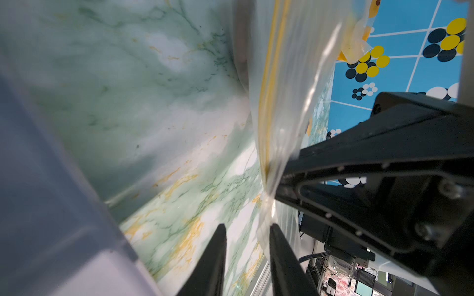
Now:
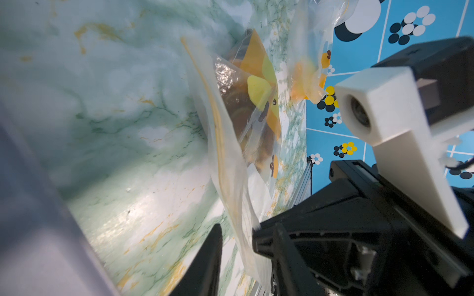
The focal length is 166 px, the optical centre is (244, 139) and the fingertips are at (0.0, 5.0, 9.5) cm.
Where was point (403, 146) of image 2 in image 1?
out of view
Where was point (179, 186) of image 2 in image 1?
[199, 129]
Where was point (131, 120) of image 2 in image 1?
[137, 15]
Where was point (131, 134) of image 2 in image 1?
[138, 37]
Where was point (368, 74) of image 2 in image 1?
out of view
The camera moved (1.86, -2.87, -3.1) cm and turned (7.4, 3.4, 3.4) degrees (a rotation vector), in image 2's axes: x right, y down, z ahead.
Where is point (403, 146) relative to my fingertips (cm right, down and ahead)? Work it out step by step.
In image 1: out of view, so can't triangulate
Depth ≈ 8.8 cm
Right of the camera = (x - centre x) * depth / focal length = (403 - 244) * 8.8 / 166 = 8.4 cm
Down from the camera = (y - centre y) * depth / focal length = (146 - 139) * 8.8 / 166 = 0.4 cm
From the fingertips = (right, down, depth) - fingertips = (8.4, 0.4, 8.8) - (0.0, 5.0, 9.5) = (8.4, -4.6, -0.7) cm
Between the fingers? no
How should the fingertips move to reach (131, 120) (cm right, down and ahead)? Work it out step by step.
In image 1: (137, 15)
Lens distortion: small
With the camera's turn undone = (137, 15) rotated by (-7.4, -3.4, -3.4) degrees = (126, 48)
Disparity in y = 48 - 120 = -72 px
Pixels from centre = 48 - 139 = -91 px
Depth = (focal length * move down - pixels from centre * move ahead) / disparity = (166 * (-2.87) - (-91) * (-3.1)) / (-72) = (-476.42 - 282.1) / (-72) = -758.52 / (-72) = 10.5 cm
Right of the camera = (x - centre x) * depth / focal length = (131 - 244) * 10.5 / 166 = -7.1 cm
Down from the camera = (y - centre y) * depth / focal length = (120 - 139) * 10.5 / 166 = -1.2 cm
From the fingertips = (right, down, depth) - fingertips = (-7.1, -1.2, 10.5) - (0.0, 5.0, 9.5) = (-7.1, -6.2, 1.0) cm
Between the fingers? no
